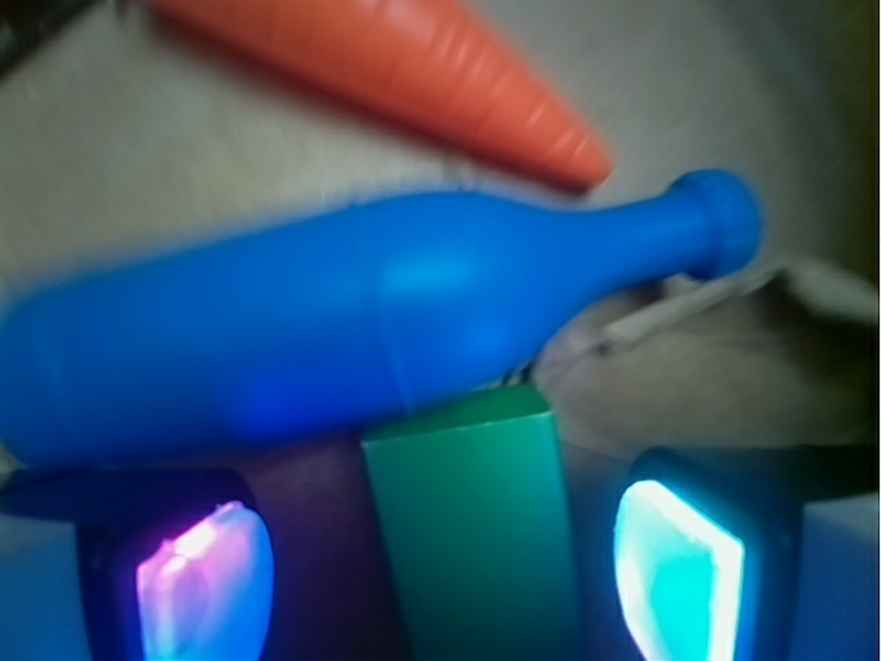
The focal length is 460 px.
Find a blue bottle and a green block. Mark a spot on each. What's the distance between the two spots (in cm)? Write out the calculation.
Blue bottle: at (355, 316), depth ≈ 5.6 cm
Green block: at (465, 475), depth ≈ 6.7 cm
Gap across the image ≈ 2.7 cm
Depth gap = 6.7 − 5.6 = 1.1 cm
Straight-line distance = √(gap across the image² + depth gap²) = √(2.7² + 1.1²) = 2.9 cm
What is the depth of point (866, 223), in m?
0.08
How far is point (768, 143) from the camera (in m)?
0.09
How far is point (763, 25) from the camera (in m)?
0.08
